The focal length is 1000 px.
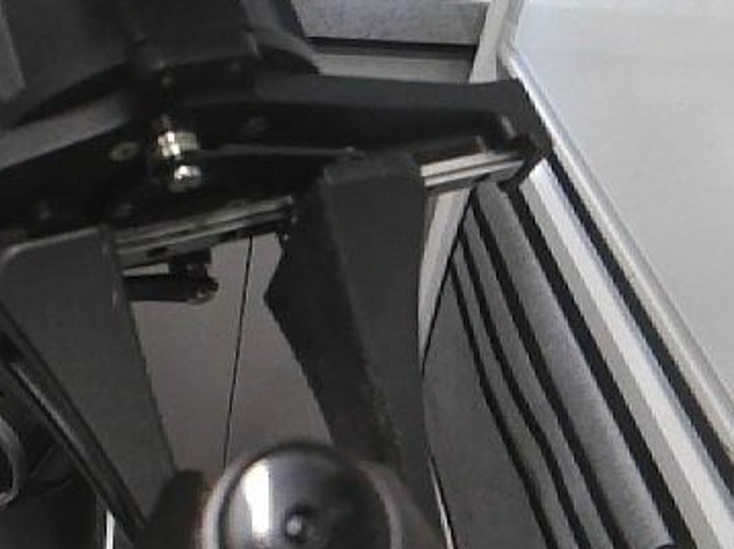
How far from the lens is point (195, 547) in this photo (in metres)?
0.090

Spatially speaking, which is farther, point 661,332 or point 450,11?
point 450,11

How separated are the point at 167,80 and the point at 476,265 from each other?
689 mm

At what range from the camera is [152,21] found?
6.50 inches

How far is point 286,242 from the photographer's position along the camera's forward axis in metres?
0.202

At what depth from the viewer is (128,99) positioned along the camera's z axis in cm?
17.0

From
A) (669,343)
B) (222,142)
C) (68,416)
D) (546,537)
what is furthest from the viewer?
(546,537)

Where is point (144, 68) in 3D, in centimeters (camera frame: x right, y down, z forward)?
(-3.7, -3.4, 16.3)

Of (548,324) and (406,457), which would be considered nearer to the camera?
(406,457)

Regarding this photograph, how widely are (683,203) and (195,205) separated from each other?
1.351ft

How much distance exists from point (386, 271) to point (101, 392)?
0.054m

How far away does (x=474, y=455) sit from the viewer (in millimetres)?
839

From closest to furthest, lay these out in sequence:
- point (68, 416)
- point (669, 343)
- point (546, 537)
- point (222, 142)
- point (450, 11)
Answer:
1. point (68, 416)
2. point (222, 142)
3. point (669, 343)
4. point (546, 537)
5. point (450, 11)

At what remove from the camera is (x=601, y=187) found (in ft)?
2.123

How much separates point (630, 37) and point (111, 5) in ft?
1.644

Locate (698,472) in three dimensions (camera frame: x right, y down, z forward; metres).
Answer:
(0.166, 0.100, 0.526)

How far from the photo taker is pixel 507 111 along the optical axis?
21.2 cm

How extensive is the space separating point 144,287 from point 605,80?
0.497 meters

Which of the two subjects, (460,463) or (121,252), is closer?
(121,252)

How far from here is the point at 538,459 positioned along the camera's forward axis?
707 mm

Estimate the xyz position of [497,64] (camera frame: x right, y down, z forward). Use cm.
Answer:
(10.6, -17.3, 83.8)

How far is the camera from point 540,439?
2.305ft

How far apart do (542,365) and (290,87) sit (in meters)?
0.550
